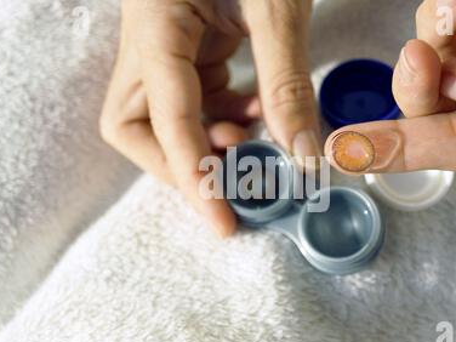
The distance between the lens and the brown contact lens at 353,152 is 266 mm.
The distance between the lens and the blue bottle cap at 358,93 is 340 mm.
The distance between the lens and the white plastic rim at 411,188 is 326 mm.
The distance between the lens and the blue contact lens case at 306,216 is 315 mm.
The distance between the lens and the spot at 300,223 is 313 mm.
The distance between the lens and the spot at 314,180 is 321 mm.
